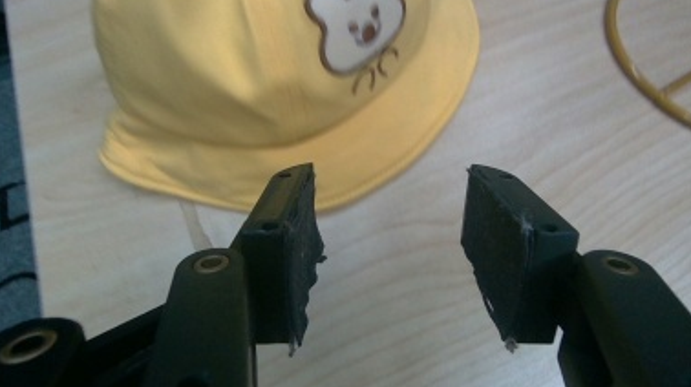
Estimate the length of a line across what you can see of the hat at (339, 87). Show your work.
Actual span: about 18.0 cm
Edges: (110, 87), (467, 87)
Span in pixels = 467 - 110 = 357 px
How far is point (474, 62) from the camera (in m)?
0.234
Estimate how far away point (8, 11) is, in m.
0.282
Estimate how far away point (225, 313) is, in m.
0.060
